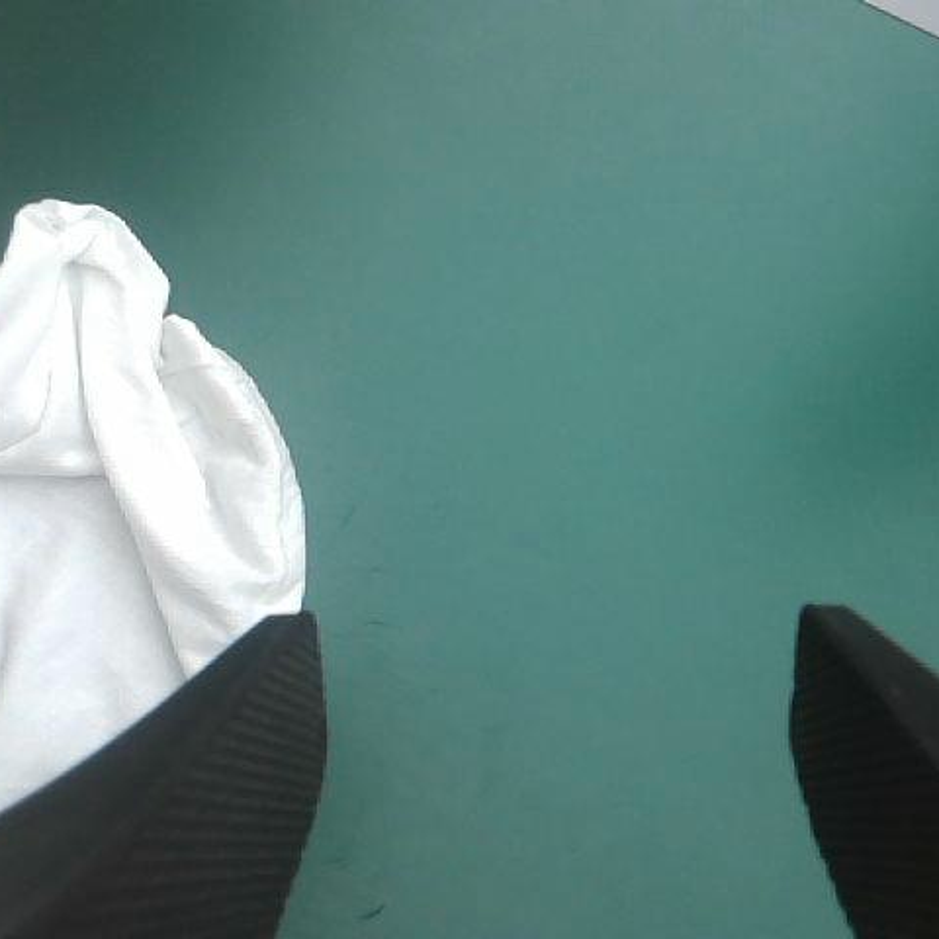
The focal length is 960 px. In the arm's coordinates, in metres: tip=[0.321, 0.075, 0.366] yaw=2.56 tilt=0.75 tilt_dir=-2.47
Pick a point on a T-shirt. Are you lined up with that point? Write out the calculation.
T-shirt: at (92, 450)
Where the gripper would land if lowered vertically: (326, 738)
Gap right in the image ≈ -0.098 m
Gap up in the image ≈ 0.101 m
Image right, in the arm's axes = (cos(yaw), sin(yaw)) = (cos(2.56), sin(2.56)) = (-0.836, 0.549)
Image up, in the arm's axes = (-sin(yaw), cos(yaw)) = (-0.549, -0.836)
Move = gap right × image right + gap up × image up = -0.098 × (-0.836, 0.549) + 0.101 × (-0.549, -0.836) = (0.026, -0.138) m
Goal = tip + move = (0.321, 0.075) + (0.026, -0.138) = (0.347, -0.063) m
Length of the move = √(0.026² + (-0.138)²) = 0.140 m
Lined up (within 0.02 m)? 0.140 ≥ 0.02, so no
